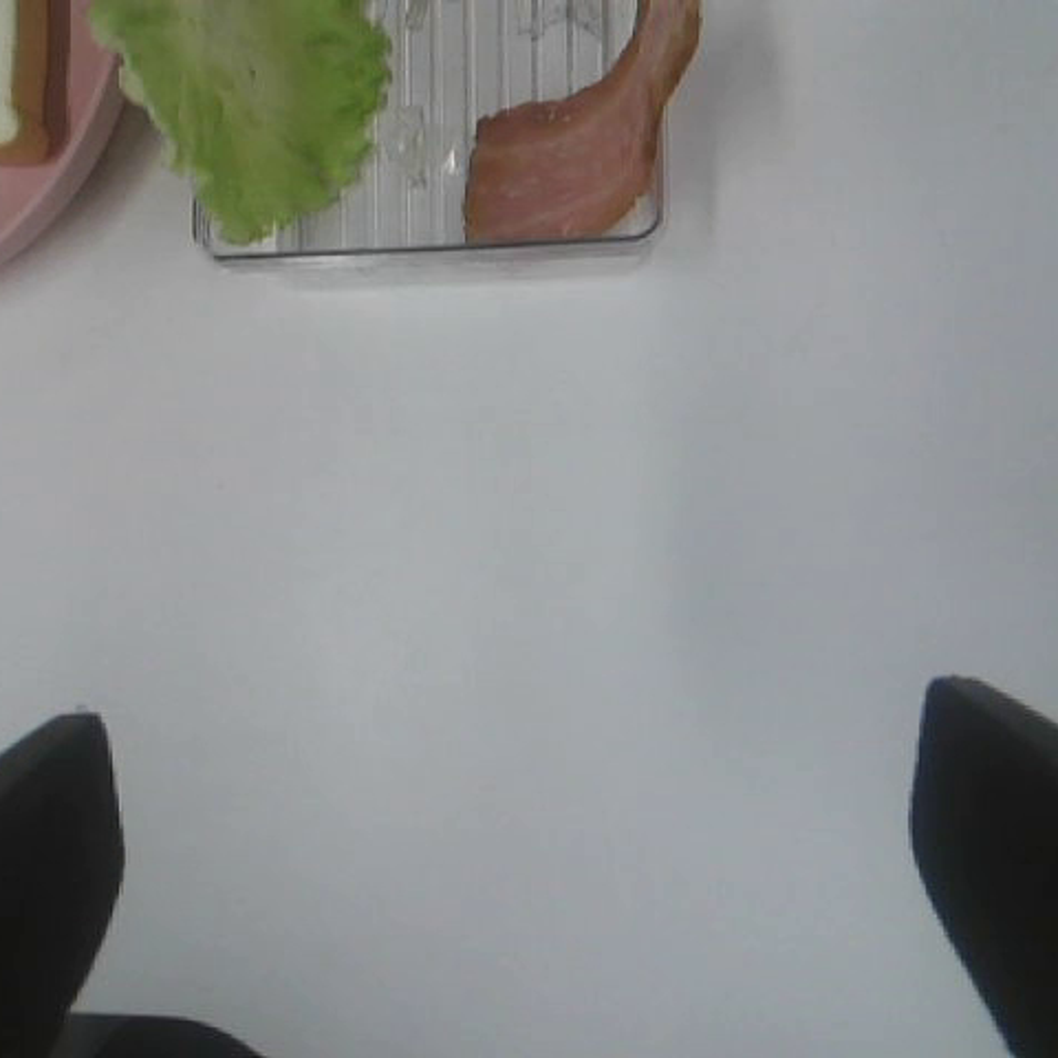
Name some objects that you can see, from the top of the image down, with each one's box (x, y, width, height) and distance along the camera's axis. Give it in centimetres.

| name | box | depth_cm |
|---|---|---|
| bacon slice | [465, 0, 236, 242] | 33.7 |
| green lettuce leaf | [90, 0, 300, 245] | 32.6 |

